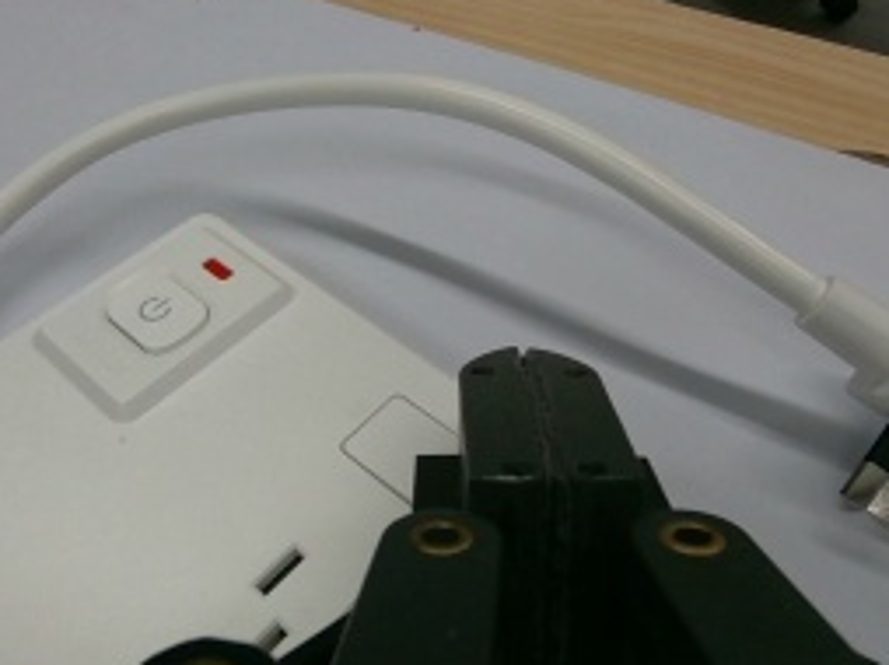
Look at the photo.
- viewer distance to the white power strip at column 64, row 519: 11.1 centimeters
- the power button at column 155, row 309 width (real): 1.2 centimeters
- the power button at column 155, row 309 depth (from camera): 13.4 centimeters
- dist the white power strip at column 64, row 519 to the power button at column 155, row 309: 4.0 centimeters
